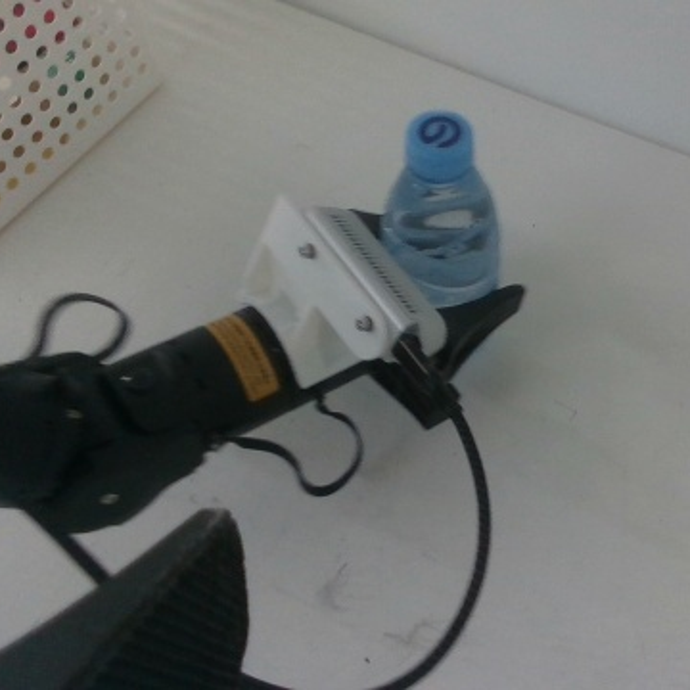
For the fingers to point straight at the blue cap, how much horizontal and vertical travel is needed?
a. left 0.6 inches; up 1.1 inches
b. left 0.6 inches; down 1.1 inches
a. left 0.6 inches; up 1.1 inches

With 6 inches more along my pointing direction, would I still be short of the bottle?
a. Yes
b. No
a. Yes

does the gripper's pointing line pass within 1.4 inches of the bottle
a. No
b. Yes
b. Yes

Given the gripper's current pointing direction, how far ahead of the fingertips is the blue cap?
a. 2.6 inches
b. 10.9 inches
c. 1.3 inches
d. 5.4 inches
b. 10.9 inches

